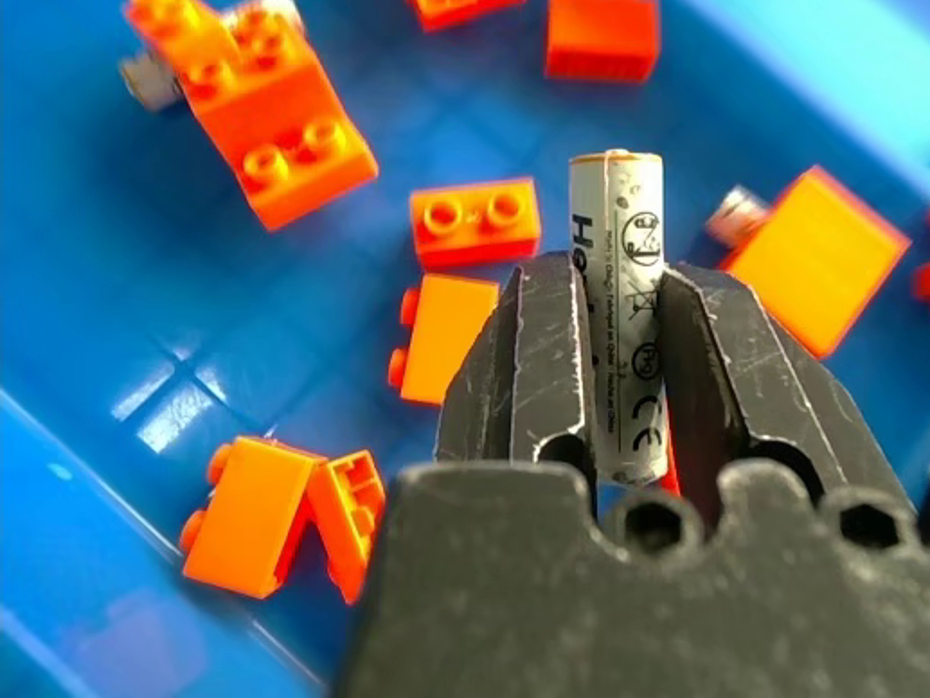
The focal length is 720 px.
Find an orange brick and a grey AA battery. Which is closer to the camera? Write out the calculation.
Orange brick: at (821, 256), depth: about 17.7 cm
Grey AA battery: at (617, 184), depth: about 10.2 cm
Compare the depths: 10.2 < 17.7
Closer to the camera: grey AA battery
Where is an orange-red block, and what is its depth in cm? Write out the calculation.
Pixel: (601, 31)
Opposite edges: (547, 29), (658, 36)
Span in pixels = sqrt((658 - 547)^2 + (36 - 29)^2) = 111 px
Real span: about 3.3 cm
Distance from the camera = focal length * real span / span in pixels = 720 * 3.3 / 111 = 21.4 cm
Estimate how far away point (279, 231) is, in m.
0.198
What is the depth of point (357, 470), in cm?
17.3
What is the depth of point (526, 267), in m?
0.102
